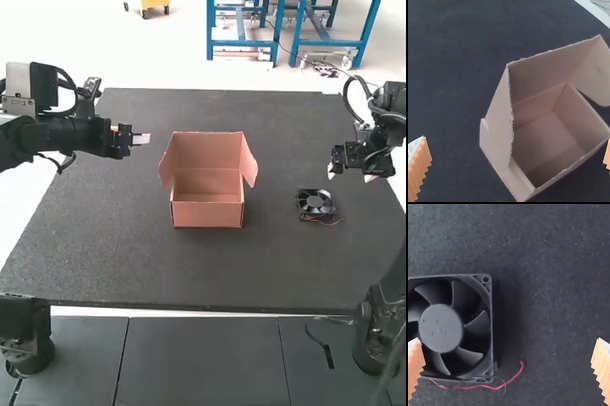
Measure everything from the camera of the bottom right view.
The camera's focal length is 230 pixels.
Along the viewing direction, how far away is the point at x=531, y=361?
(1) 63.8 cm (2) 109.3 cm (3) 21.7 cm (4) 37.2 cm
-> 3
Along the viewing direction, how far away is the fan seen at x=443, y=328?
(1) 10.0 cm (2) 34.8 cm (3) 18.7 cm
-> 3
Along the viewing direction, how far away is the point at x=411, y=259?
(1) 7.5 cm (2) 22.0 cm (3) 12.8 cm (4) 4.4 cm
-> 2
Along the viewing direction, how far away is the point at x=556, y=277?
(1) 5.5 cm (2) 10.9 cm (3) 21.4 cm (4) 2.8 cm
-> 3
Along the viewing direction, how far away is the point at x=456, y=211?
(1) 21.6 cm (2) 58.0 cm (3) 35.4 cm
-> 1
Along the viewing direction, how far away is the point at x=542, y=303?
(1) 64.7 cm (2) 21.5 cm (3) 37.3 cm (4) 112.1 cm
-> 2
